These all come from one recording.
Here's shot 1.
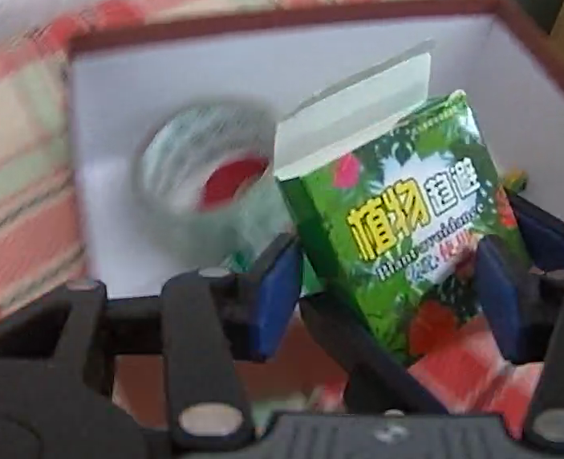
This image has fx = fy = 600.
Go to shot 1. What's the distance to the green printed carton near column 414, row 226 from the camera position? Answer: 13.5 centimetres.
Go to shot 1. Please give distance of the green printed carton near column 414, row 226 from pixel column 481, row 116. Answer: 28.7 centimetres.
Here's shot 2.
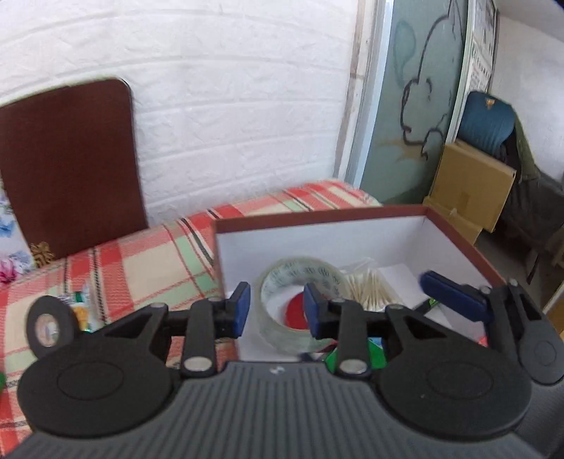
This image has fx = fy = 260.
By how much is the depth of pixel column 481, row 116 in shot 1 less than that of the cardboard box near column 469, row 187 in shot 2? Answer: 48.6 centimetres.
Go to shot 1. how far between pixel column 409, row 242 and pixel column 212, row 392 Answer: 7.4 centimetres.
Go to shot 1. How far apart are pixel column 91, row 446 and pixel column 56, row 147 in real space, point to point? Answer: 32.5 centimetres.
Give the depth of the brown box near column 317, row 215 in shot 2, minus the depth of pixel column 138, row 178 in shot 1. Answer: -4.8 centimetres.
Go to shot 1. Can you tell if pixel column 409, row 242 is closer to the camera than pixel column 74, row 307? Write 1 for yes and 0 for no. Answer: 0
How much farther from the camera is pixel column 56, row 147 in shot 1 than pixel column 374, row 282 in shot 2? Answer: 7.4 centimetres.
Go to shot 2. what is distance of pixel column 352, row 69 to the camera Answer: 49.7 centimetres.
